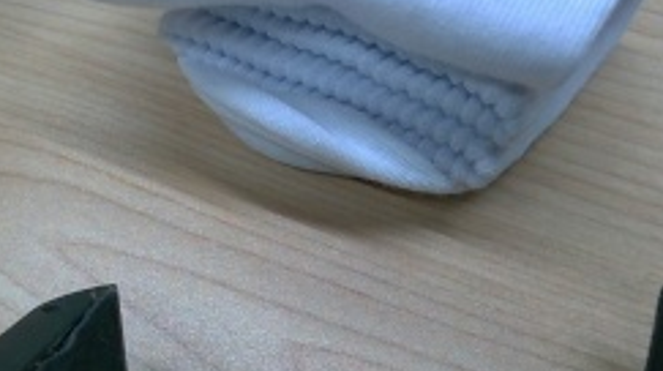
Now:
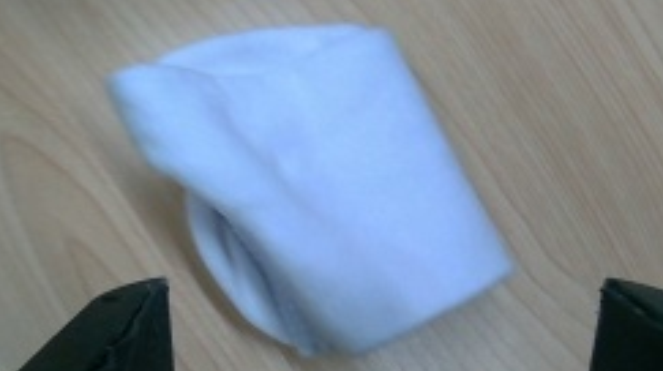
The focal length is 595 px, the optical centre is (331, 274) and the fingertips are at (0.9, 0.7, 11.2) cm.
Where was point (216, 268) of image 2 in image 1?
[280, 122]
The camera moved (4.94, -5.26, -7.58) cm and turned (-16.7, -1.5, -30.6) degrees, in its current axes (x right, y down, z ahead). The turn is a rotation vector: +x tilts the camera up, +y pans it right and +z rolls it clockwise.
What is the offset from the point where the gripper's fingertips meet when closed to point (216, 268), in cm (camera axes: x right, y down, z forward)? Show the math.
Match in image 1: (280, 122)
Lens distortion: small
With the camera's turn undone = (280, 122) rotated by (16.7, 1.5, 30.6) degrees = (434, -77)
Parallax in y = -77 - 268 = -345 px
Pixels from centre = -77 - 274 = -351 px
Depth = (focal length × move down - pixels from centre × move ahead) / parallax = (595 × (-5.26) - (-351) × (-7.58)) / (-345) = (-3129.7 - 2660.58) / (-345) = -5790.28 / (-345) = 16.8 cm
Right of the camera = (x - centre x) × depth / focal length = (216 - 331) × 16.8 / 595 = -3.2 cm
Down from the camera = (y - centre y) × depth / focal length = (268 - 274) × 16.8 / 595 = -0.2 cm
Offset = (right, down, depth) - fingertips = (-3.2, -0.2, 16.8) - (0.9, 0.7, 11.2) = (-4.1, -0.9, 5.6) cm
Between the fingers? no
